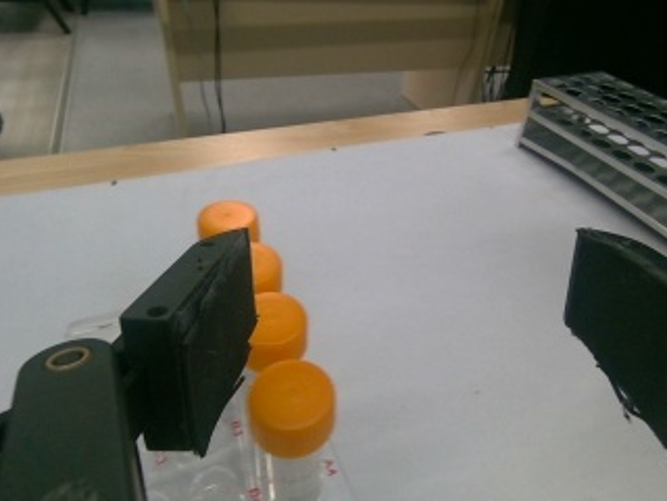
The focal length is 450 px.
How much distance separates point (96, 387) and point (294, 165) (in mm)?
378

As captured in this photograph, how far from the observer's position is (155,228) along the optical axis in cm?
34.5

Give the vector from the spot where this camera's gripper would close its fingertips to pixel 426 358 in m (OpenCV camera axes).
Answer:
(0.037, 0.061, 0.154)

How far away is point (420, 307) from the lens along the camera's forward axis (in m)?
0.295

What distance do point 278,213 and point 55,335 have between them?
0.558ft

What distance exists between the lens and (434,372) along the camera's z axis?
257 mm

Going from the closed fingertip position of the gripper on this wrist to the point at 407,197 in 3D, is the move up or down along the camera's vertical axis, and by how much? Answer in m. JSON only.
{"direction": "up", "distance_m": 0.049}

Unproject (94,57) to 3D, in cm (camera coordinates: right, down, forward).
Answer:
(-129.2, -105.0, 254.0)

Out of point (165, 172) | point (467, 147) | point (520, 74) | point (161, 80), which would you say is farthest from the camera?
point (161, 80)

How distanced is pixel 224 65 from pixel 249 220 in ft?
4.741

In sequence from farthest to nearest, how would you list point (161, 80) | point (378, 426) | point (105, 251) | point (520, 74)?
1. point (161, 80)
2. point (520, 74)
3. point (105, 251)
4. point (378, 426)

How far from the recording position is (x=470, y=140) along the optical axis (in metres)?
0.487

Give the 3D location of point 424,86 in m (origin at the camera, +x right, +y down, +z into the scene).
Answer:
(0.430, -0.773, 2.108)

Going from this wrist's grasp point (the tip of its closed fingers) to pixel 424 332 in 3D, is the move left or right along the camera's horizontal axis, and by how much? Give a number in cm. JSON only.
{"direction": "right", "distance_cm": 3.9}

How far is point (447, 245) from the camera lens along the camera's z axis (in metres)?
0.346

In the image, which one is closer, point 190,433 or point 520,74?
point 190,433

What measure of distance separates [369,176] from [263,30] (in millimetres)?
1207

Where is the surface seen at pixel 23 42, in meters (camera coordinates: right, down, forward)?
(-1.733, -1.167, 2.653)

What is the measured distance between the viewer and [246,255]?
92mm

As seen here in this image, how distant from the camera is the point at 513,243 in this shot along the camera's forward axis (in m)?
0.352

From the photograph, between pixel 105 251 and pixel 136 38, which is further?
pixel 136 38

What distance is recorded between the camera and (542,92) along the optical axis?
1.460ft

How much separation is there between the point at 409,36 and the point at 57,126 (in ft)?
4.766

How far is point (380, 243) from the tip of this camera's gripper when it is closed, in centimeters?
23.4

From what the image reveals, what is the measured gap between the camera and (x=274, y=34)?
1441 millimetres

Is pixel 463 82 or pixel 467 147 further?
pixel 463 82

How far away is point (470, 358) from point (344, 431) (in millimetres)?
89
